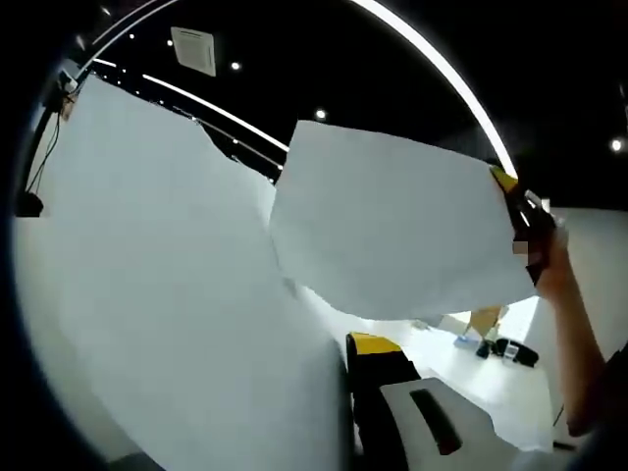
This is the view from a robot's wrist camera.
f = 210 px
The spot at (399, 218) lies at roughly 4.1 inches from the camera.
